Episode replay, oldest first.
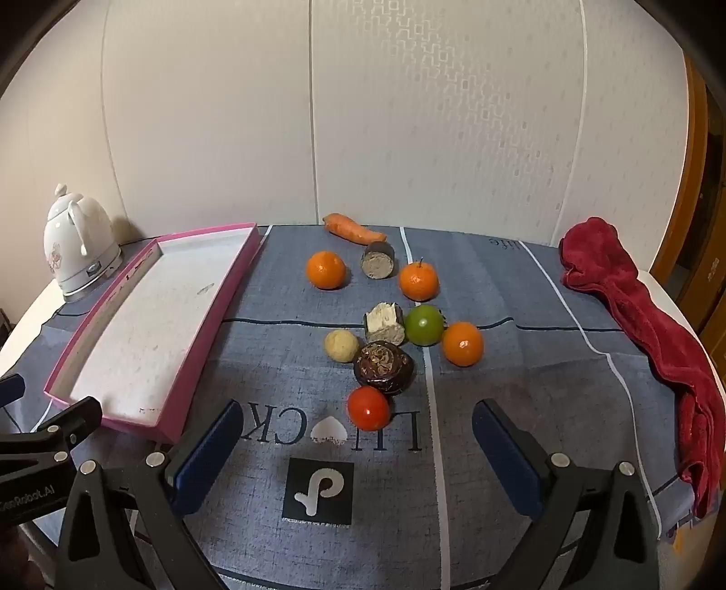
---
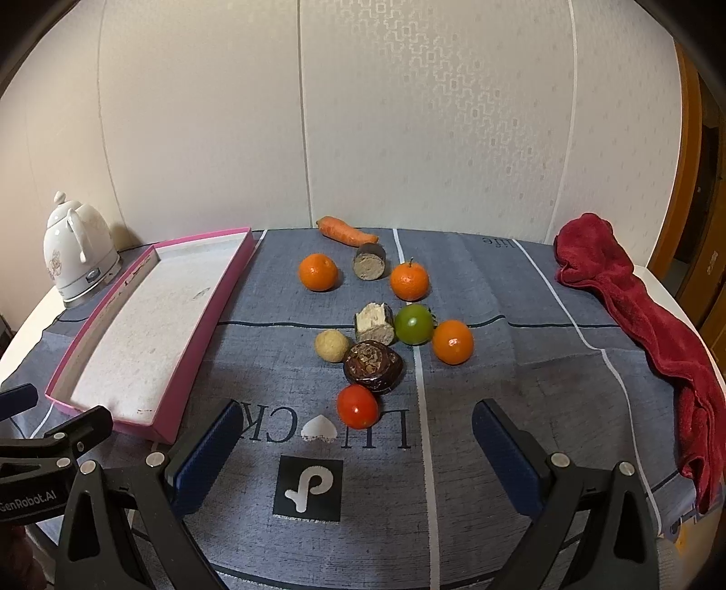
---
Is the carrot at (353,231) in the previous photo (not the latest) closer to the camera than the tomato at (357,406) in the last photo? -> No
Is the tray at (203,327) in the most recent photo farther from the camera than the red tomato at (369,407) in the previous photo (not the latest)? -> Yes
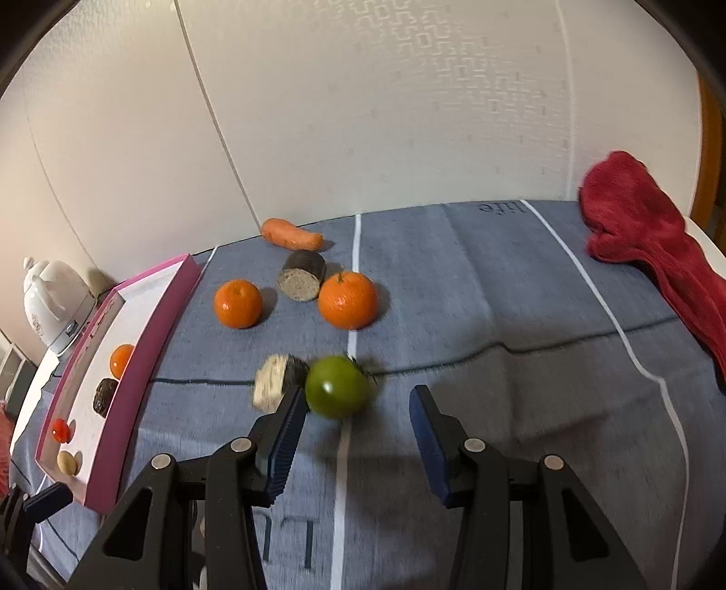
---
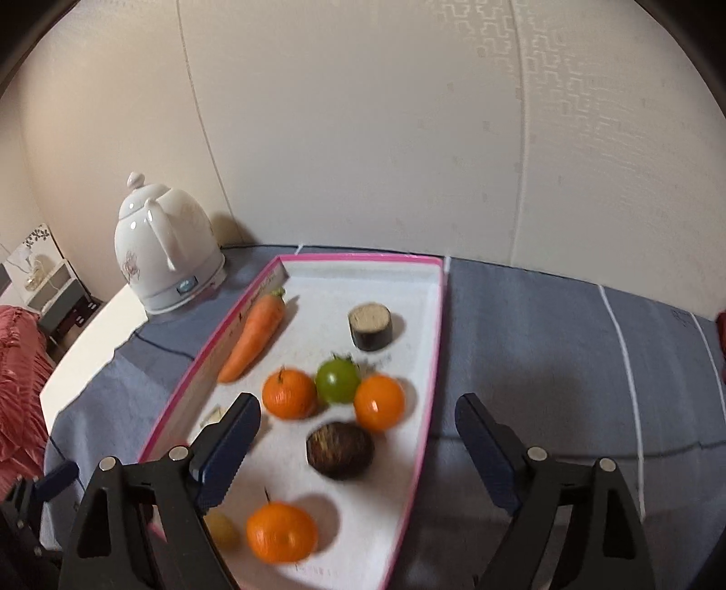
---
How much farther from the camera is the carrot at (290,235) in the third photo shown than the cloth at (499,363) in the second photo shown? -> 6.1 cm
